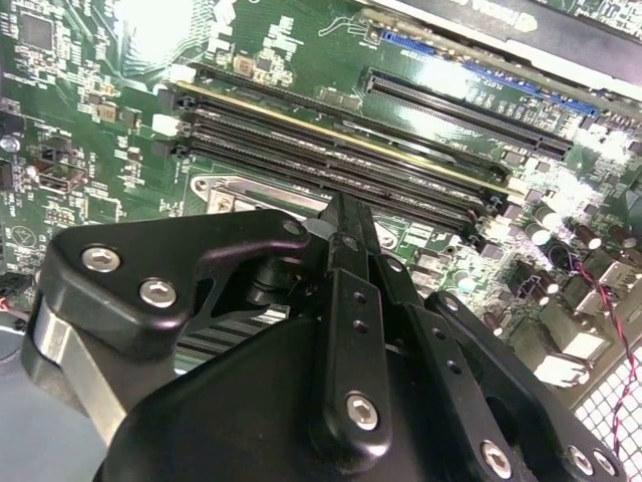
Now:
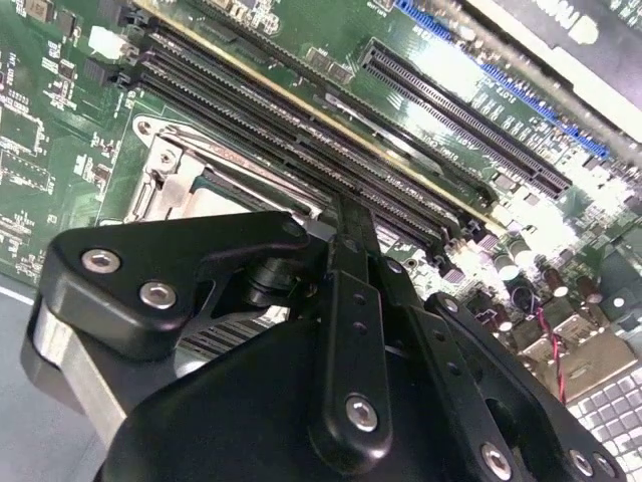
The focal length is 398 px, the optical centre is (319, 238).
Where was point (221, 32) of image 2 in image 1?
[251, 94]
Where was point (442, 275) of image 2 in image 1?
[480, 253]
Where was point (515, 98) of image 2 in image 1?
[502, 85]
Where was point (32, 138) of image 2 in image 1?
[113, 215]
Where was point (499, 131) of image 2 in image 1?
[495, 115]
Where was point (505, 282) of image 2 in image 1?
[540, 248]
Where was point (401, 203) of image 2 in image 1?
[427, 197]
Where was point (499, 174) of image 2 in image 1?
[506, 152]
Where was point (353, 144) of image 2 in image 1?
[374, 157]
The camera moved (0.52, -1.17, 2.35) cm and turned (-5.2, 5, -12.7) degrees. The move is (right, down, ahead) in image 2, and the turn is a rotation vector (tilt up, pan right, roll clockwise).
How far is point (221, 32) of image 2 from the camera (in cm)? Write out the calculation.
In image 1: (251, 94)
Lens distortion: small
Without the rotation = (251, 94) rotated by (5.2, -5, 12.7) degrees = (251, 33)
Parallax in x = 251 - 221 = 30 px
Pixels from centre = 251 - 319 = -68 px
Depth = (focal length * move right - pixels from centre * move ahead) / parallax = (398 * 0.52 - (-68) * 2.35) / 30 = (206.96 - (-159.8)) / 30 = 366.76 / 30 = 12.2 cm
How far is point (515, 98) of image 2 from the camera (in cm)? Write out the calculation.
In image 1: (502, 85)
Lens distortion: small
Without the rotation = (502, 85) rotated by (5.2, -5, 12.7) degrees = (500, 90)
Parallax in x = 500 - 515 = -15 px
Pixels from centre = 500 - 319 = 181 px
Depth = (focal length * move right - pixels from centre * move ahead) / parallax = (398 * 0.52 - 181 * 2.35) / (-15) = (206.96 - 425.35) / (-15) = -218.39 / (-15) = 14.6 cm
